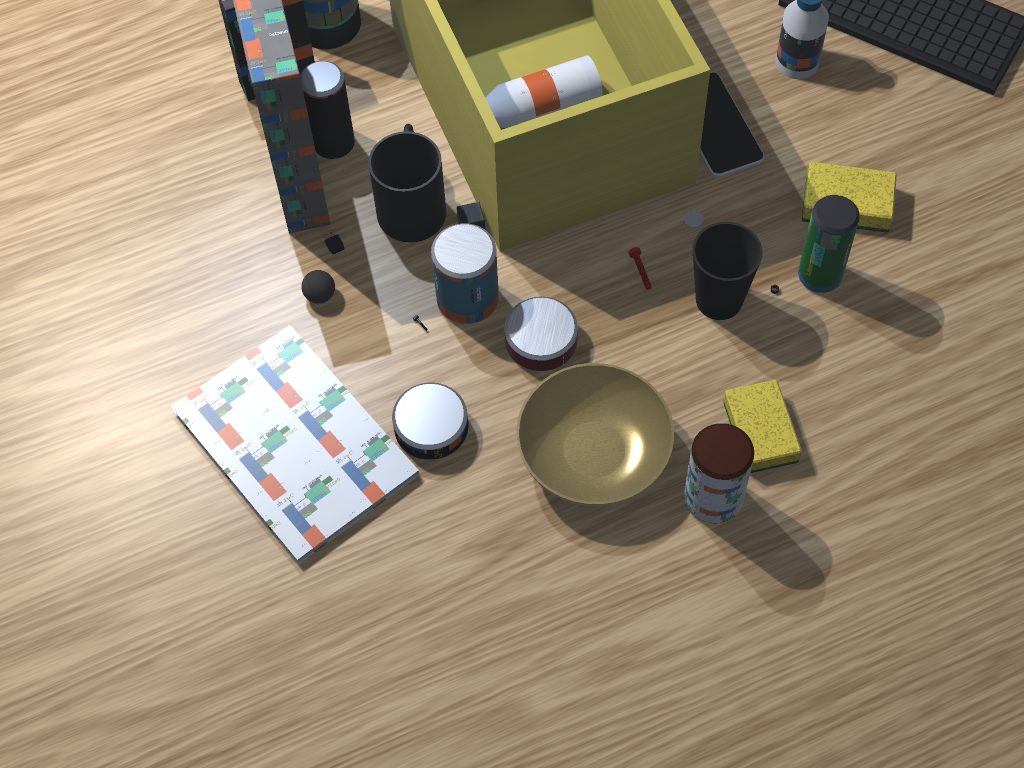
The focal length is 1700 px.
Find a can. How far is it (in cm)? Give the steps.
Position in the image: (430, 421)
Edge pixels: (430, 383), (430, 459)
Size in pixels = 459 - 383 = 76 px
True size ≈ 8.8 cm
Depth = focal length * true size / size in pixels = 1700 * 8.8 / 76 = 196.8 cm
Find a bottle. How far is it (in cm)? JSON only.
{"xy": [545, 92], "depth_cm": 209.8}
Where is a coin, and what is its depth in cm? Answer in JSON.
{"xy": [693, 219], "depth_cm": 207.0}
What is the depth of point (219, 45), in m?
2.215
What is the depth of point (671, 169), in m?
2.049
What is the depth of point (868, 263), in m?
2.038
